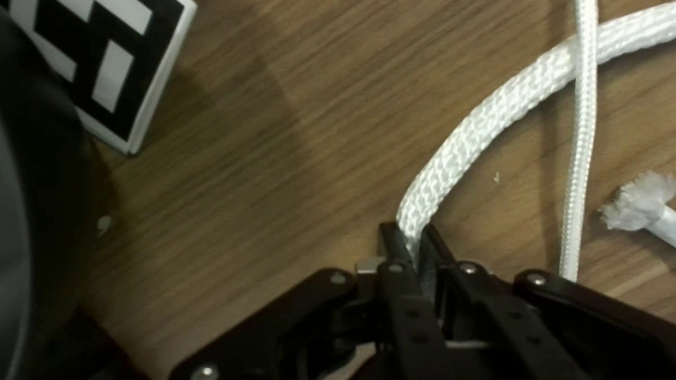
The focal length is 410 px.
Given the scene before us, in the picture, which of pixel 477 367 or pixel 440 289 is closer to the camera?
pixel 477 367

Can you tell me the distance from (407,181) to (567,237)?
72 millimetres

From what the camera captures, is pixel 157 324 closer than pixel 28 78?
No

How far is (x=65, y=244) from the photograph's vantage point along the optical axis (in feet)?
0.36

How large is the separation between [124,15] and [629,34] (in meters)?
0.18

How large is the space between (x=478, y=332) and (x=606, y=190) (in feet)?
0.36

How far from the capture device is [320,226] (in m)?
0.17

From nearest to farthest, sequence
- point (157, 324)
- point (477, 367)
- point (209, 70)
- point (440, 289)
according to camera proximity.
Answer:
point (477, 367) < point (440, 289) < point (209, 70) < point (157, 324)

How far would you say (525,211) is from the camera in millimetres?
174

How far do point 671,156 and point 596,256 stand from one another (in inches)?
1.98

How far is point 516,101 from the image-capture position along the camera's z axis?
0.512ft

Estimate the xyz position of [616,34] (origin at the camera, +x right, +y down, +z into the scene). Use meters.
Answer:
(0.102, -0.057, 0.152)

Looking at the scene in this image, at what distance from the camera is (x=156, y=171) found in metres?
0.17

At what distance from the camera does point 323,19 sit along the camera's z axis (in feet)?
0.51

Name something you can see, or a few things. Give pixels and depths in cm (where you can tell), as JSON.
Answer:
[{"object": "thinner white rope", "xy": [581, 131]}, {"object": "thick braided white rope", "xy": [480, 122]}, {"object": "checkered marker", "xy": [111, 54], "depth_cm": 13.8}, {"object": "brown wooden table", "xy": [226, 198], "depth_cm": 17.0}]

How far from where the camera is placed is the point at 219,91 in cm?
16.0

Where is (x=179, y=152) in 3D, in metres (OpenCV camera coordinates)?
(-0.064, -0.015, 0.165)

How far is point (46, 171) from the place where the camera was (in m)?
0.10
